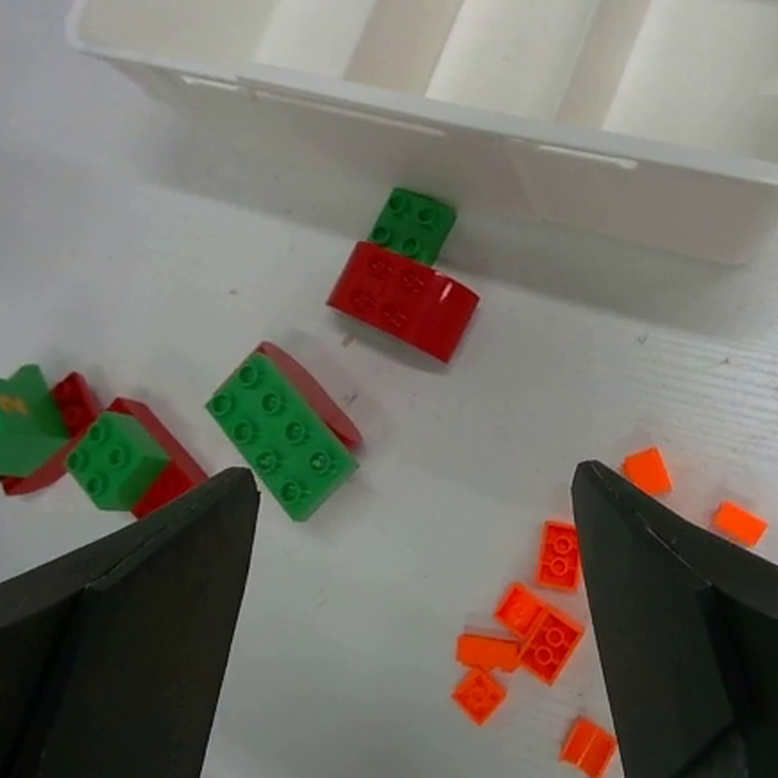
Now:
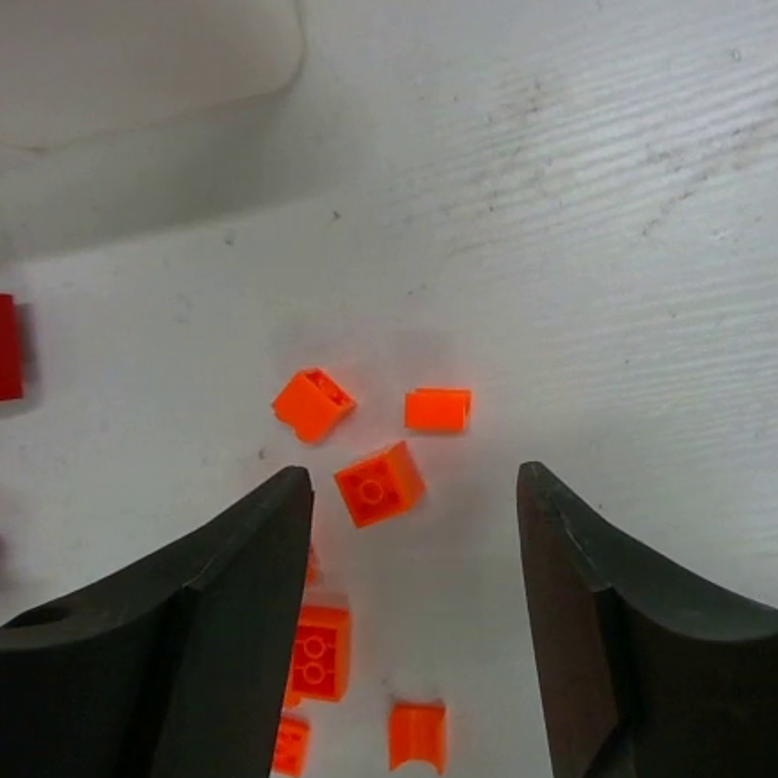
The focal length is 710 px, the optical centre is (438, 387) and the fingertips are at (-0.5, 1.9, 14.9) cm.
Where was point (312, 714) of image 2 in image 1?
[516, 683]
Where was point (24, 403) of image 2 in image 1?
[442, 367]
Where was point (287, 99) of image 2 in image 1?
[733, 273]
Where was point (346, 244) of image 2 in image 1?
[722, 382]
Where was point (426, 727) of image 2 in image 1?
[601, 745]
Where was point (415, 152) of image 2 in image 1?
out of view
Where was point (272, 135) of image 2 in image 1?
[709, 289]
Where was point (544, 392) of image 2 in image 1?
out of view
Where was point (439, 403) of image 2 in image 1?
[745, 519]
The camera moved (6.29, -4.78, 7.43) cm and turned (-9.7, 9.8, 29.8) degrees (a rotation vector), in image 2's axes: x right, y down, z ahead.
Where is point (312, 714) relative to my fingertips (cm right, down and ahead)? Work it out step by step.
Same point in image 1: (516, 683)
Lens distortion: small
Corrected for the turn = (516, 683) rotated by (9.7, -9.8, -29.8) degrees = (497, 509)
Shift in y = 509 − 714 = -205 px
Pixels from centre = 509 − 387 = 122 px
Depth = (focal length × move down − pixels from centre × move ahead) ÷ shift = (710 × (-4.78) − 122 × 7.43) ÷ (-205) = (-3393.8 − 906.46) ÷ (-205) = -4300.26 ÷ (-205) = 21.0 cm
Right of the camera = (x − centre x) × depth ÷ focal length = (312 − 438) × 21.0 ÷ 710 = -3.7 cm
Down from the camera = (y − centre y) × depth ÷ focal length = (714 − 387) × 21.0 ÷ 710 = 9.7 cm
From the fingertips = (right, down, depth) − fingertips = (-3.7, 9.7, 21.0) − (-0.5, 1.9, 14.9) = (-3.2, 7.8, 6.1) cm
If I closed now, would that point be between the fingertips? no
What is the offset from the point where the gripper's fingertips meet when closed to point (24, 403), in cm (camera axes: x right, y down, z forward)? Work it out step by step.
Same point in image 1: (442, 367)
Lens distortion: small
Corrected for the turn = (442, 367) rotated by (9.7, -9.8, -29.8) degrees = (281, 281)
Shift in x = 281 − 24 = 257 px
Pixels from centre = 281 − 438 = -157 px
Depth = (focal length × move right − pixels from centre × move ahead) ÷ shift = (710 × 6.29 − (-157) × 7.43) ÷ 257 = (4465.9 − (-1166.51)) ÷ 257 = 5632.41 ÷ 257 = 21.9 cm
Right of the camera = (x − centre x) × depth ÷ focal length = (24 − 438) × 21.9 ÷ 710 = -12.8 cm
Down from the camera = (y − centre y) × depth ÷ focal length = (403 − 387) × 21.9 ÷ 710 = 0.5 cm
From the fingertips = (right, down, depth) − fingertips = (-12.8, 0.5, 21.9) − (-0.5, 1.9, 14.9) = (-12.3, -1.4, 7.0) cm
If I closed now, would that point be between the fingertips? no
